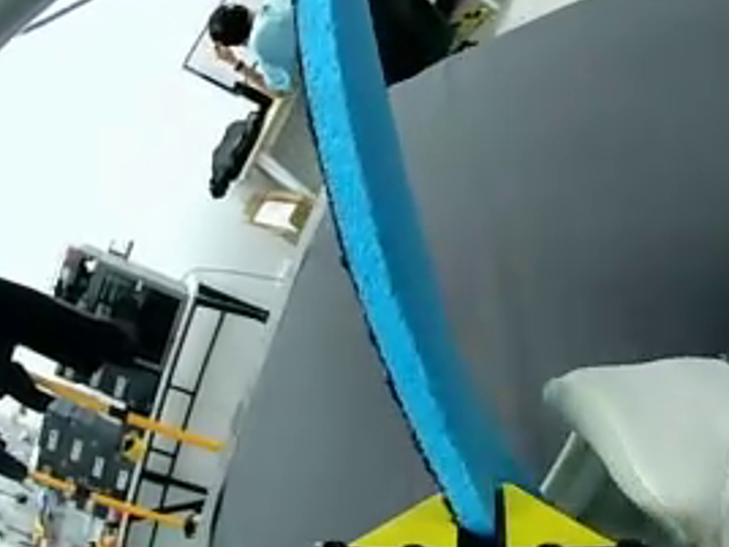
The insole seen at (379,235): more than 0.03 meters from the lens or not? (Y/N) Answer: Y
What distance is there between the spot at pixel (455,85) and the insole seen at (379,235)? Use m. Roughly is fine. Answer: 0.6 meters
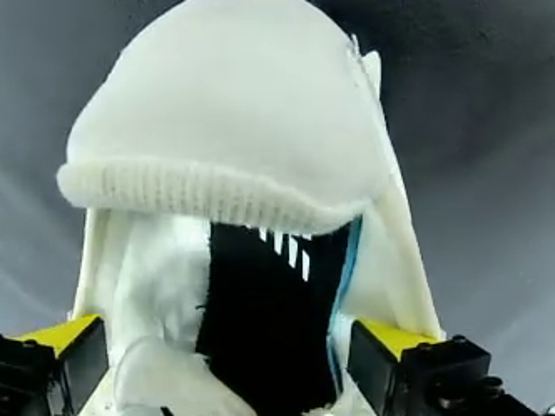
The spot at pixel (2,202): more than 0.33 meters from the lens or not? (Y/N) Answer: N
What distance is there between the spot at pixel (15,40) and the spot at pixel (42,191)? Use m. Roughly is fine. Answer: 0.1 meters
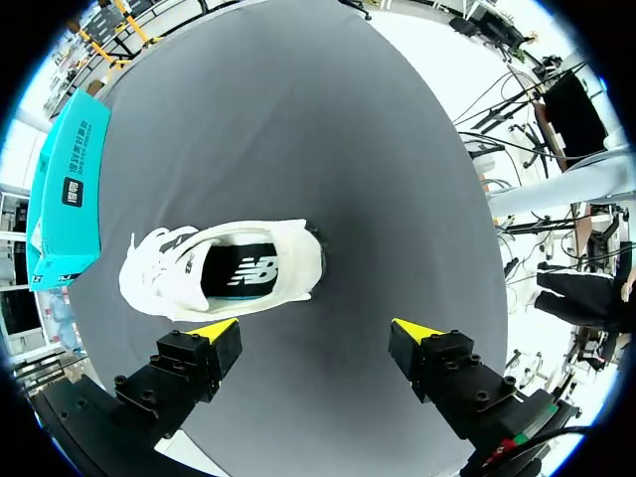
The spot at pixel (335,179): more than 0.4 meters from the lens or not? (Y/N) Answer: N
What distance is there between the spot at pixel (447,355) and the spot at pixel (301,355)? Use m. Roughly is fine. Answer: 0.2 meters
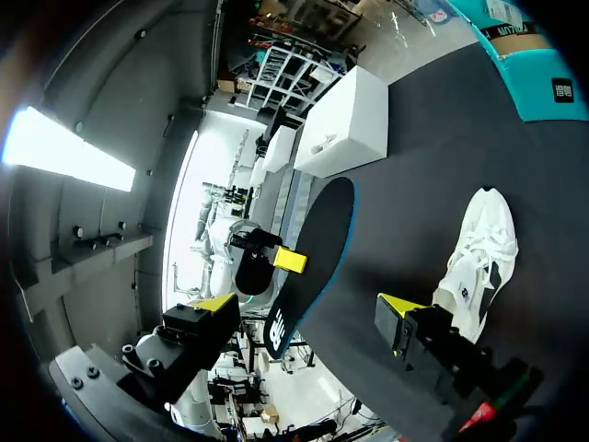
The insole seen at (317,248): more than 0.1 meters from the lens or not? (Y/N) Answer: Y
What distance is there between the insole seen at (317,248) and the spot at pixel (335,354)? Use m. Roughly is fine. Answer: 0.5 meters
